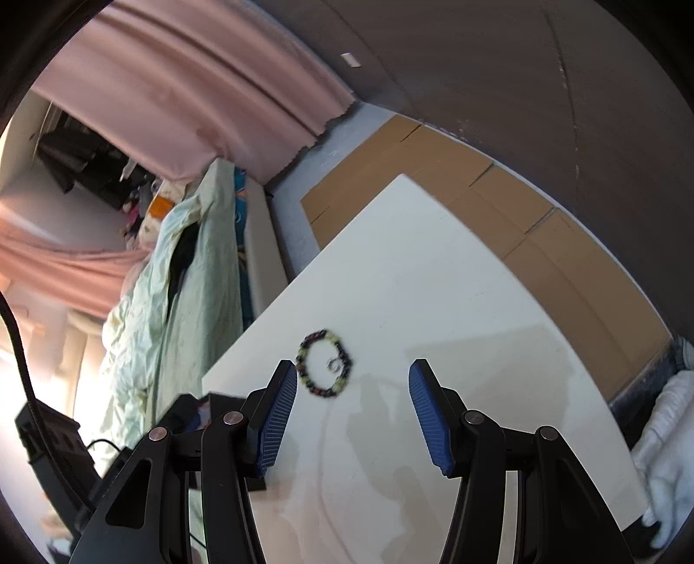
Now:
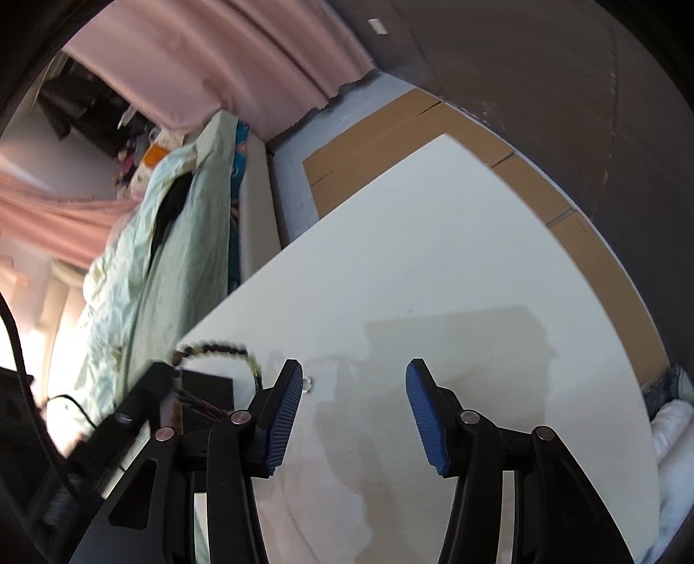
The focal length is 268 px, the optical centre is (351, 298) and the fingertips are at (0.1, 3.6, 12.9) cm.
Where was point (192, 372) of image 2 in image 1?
[220, 394]
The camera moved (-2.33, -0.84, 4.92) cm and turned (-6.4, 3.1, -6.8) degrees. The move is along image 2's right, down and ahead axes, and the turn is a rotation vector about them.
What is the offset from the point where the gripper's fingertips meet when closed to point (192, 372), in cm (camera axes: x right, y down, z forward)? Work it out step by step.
In image 1: (220, 394)
Lens distortion: too large to triangulate
Depth by eye ≈ 20.9 cm
Right of the camera ≈ -14.6 cm
Down from the camera ≈ 6.8 cm
From the fingertips = (right, down, depth) - fingertips = (-14.6, 6.8, 20.9) - (0.1, 3.6, 12.9) = (-14.7, 3.2, 8.0) cm
Between the fingers? no
